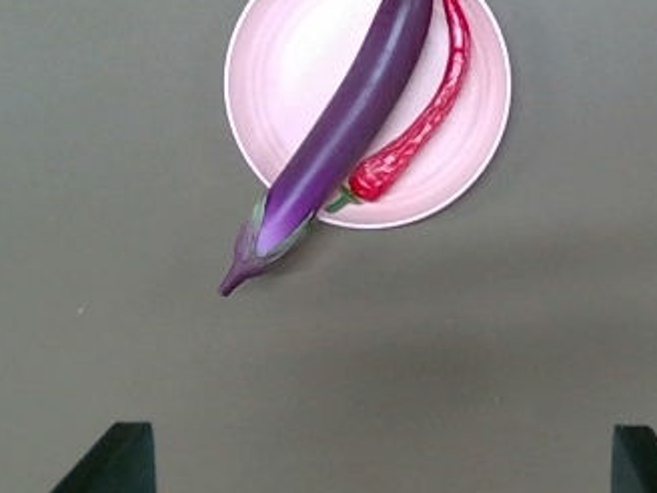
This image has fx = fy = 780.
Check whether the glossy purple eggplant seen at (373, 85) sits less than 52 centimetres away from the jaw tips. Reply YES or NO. YES
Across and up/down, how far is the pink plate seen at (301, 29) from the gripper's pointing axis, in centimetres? left by 8.5 centimetres / up by 11.3 centimetres
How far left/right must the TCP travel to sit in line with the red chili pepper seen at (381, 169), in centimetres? left by 2.7 centimetres
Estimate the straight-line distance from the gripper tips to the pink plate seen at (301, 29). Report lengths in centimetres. roughly 42.0 centimetres
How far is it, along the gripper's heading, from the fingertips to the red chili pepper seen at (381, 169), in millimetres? roughly 377 millimetres
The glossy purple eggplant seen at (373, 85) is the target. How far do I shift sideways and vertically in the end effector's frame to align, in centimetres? left by 3.1 centimetres / up by 7.3 centimetres
